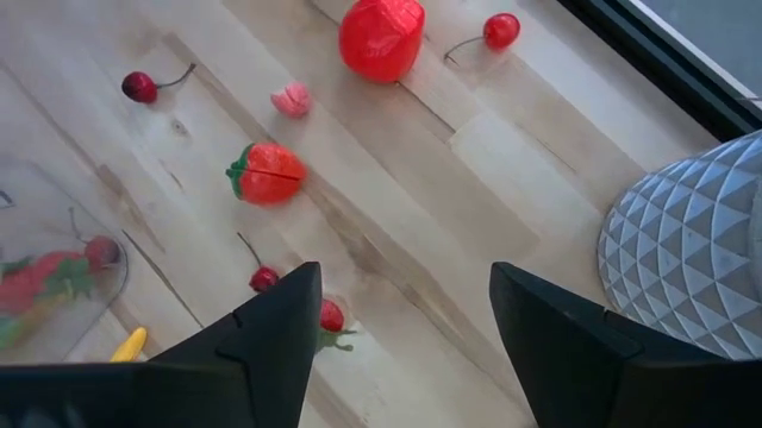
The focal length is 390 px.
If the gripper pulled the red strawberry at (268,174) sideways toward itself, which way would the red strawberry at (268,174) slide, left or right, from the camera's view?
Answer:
Right
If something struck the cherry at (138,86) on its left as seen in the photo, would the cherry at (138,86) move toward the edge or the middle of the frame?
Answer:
The middle
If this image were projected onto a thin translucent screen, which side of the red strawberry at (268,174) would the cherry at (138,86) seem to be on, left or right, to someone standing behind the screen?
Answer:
Right
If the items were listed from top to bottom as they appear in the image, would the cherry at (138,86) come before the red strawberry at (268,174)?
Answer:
Yes
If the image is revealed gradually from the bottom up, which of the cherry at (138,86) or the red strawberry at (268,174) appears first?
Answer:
The red strawberry
